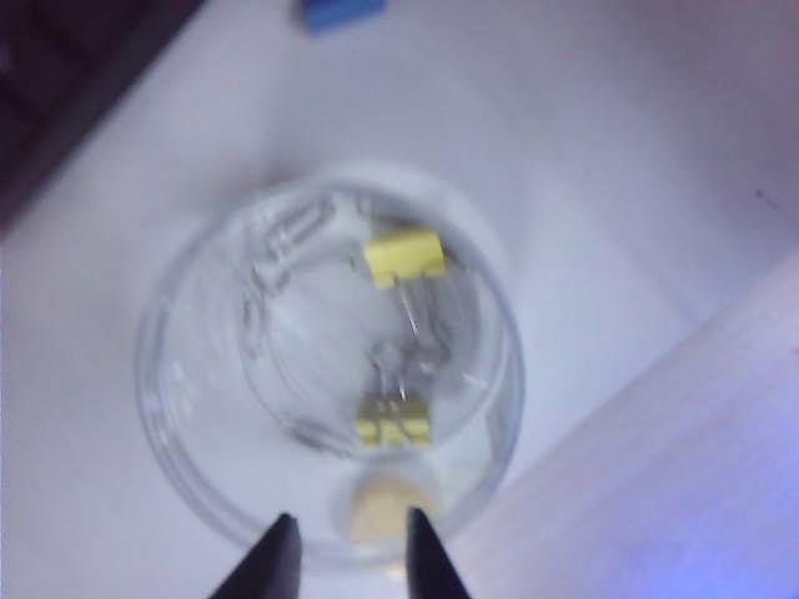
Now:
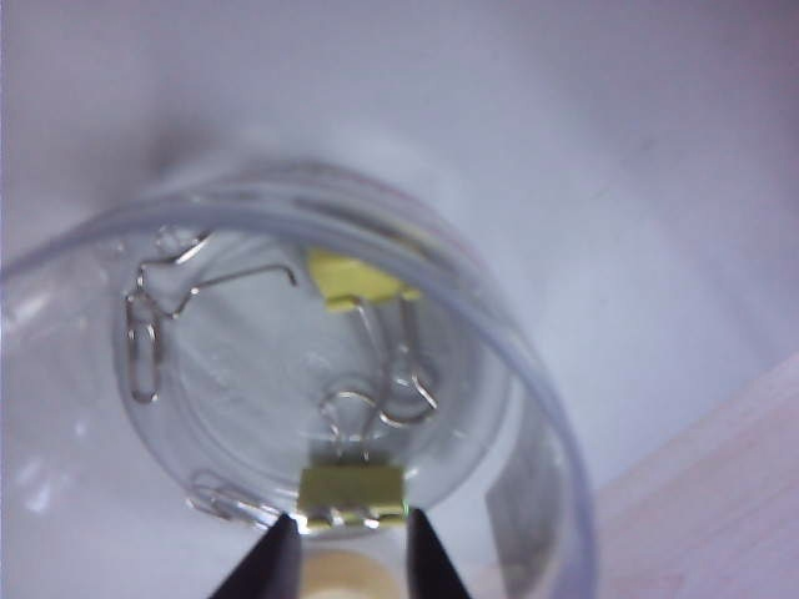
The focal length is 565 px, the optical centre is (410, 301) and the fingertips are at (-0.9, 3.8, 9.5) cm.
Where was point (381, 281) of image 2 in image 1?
[411, 263]
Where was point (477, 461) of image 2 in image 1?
[481, 399]
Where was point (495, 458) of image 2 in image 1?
[494, 396]
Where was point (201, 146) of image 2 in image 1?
[298, 178]
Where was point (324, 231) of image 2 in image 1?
[375, 230]
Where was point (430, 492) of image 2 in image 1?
[448, 422]
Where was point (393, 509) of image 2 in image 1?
[422, 428]
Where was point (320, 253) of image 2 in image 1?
[372, 245]
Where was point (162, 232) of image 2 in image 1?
[270, 234]
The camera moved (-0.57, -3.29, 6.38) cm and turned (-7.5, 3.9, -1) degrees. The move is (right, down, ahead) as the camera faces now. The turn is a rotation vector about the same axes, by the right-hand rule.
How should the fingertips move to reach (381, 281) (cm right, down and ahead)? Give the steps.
In image 1: (411, 263)
Lens distortion: small
Without the rotation = (411, 263) rotated by (7.5, -3.9, 1) degrees = (373, 187)
Shift in y = 187 - 281 = -94 px
Pixels from centre = 187 - 301 = -114 px
Depth = (focal length * move down - pixels from centre * move ahead) / shift = (565 * (-3.29) - (-114) * 6.38) / (-94) = (-1858.85 - (-727.32)) / (-94) = -1131.53 / (-94) = 12.0 cm
Right of the camera = (x - centre x) * depth / focal length = (381 - 410) * 12.0 / 565 = -0.6 cm
Down from the camera = (y - centre y) * depth / focal length = (281 - 301) * 12.0 / 565 = -0.4 cm
From the fingertips = (right, down, depth) - fingertips = (-0.6, -0.4, 12.0) - (-0.9, 3.8, 9.5) = (0.3, -4.2, 2.5) cm
Would closing now pinch that exact spot? no
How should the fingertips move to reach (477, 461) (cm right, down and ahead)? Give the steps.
In image 1: (481, 399)
Lens distortion: small
Without the rotation = (481, 399) rotated by (7.5, -3.9, 1) degrees = (440, 325)
Shift in y = 325 - 461 = -136 px
Pixels from centre = 325 - 301 = 24 px
Depth = (focal length * move down - pixels from centre * move ahead) / shift = (565 * (-3.29) - 24 * 6.38) / (-136) = (-1858.85 - 153.12) / (-136) = -2011.97 / (-136) = 14.8 cm
Right of the camera = (x - centre x) * depth / focal length = (477 - 410) * 14.8 / 565 = 1.8 cm
Down from the camera = (y - centre y) * depth / focal length = (461 - 301) * 14.8 / 565 = 4.2 cm
From the fingertips = (right, down, depth) - fingertips = (1.8, 4.2, 14.8) - (-0.9, 3.8, 9.5) = (2.7, 0.4, 5.3) cm
Would closing now pinch that exact spot? no
